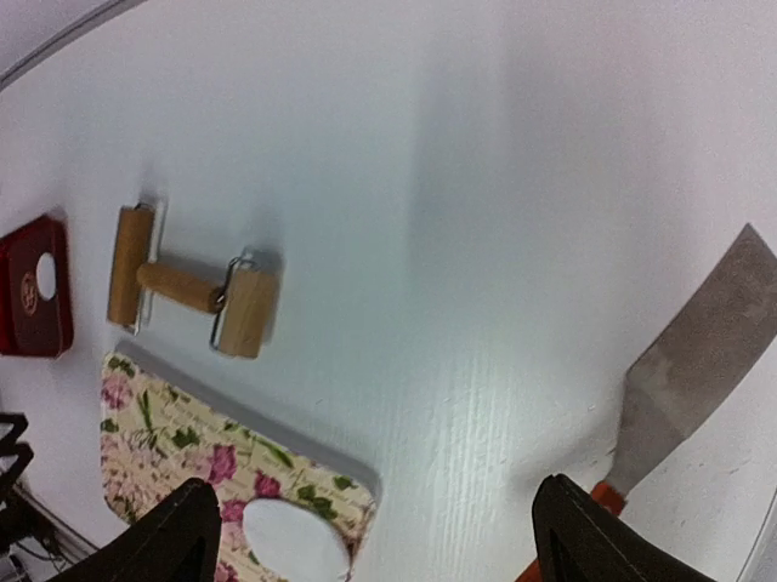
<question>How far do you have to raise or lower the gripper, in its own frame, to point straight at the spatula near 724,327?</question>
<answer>25 mm down</answer>
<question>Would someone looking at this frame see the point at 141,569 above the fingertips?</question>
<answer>No</answer>
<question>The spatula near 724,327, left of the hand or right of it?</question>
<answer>Right</answer>
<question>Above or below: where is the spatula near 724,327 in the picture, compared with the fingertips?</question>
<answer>Above</answer>
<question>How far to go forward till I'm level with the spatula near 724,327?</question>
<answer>Roughly 112 mm</answer>
